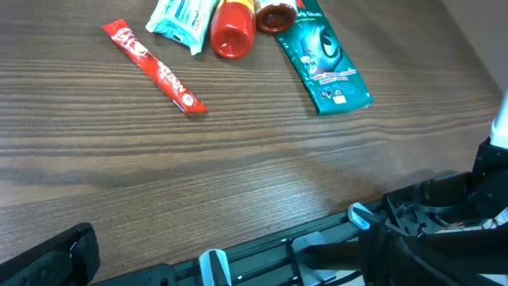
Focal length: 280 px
[INFO] TCP lateral offset to the red sachet: Left by 8.8 centimeters
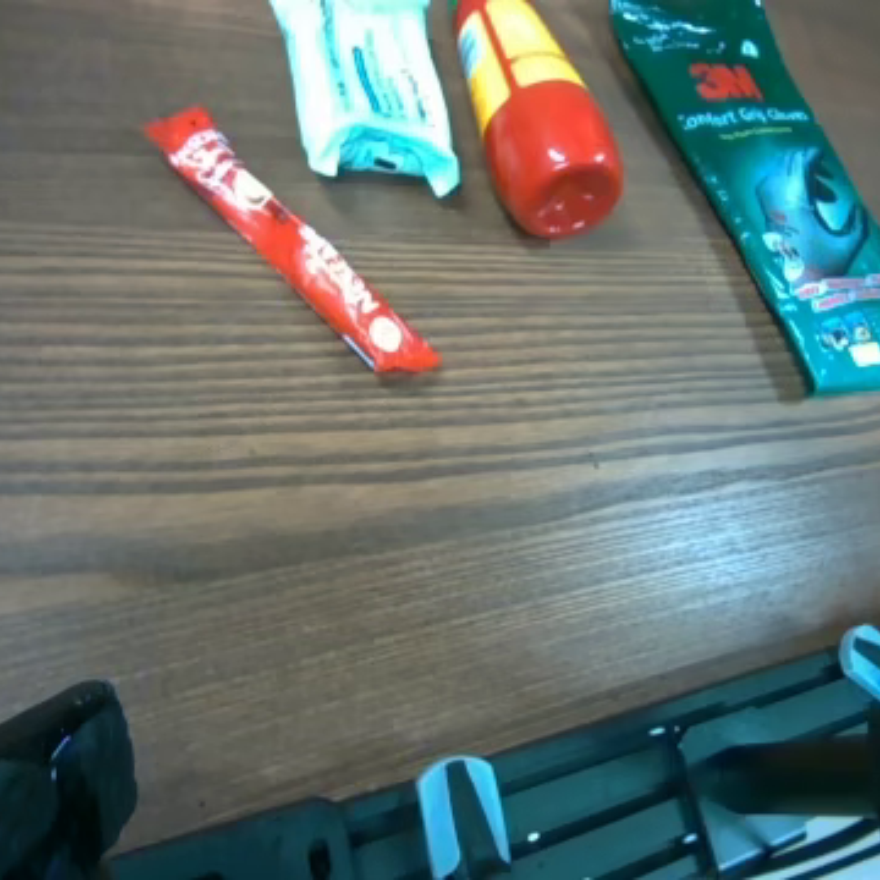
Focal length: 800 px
[INFO] TCP lateral offset to the red sachet: Left by 8.8 centimeters
